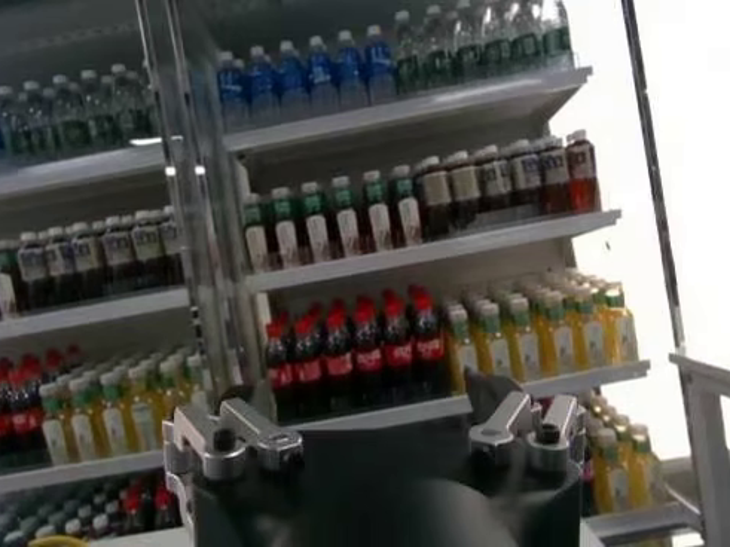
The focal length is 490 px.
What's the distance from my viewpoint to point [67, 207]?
142.8 centimeters

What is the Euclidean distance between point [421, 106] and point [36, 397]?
115.7 centimeters

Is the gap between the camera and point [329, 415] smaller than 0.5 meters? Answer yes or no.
no

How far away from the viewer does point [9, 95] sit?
121.0 centimeters

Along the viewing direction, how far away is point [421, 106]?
117.1 centimeters

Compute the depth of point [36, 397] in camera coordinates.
116.5 centimeters

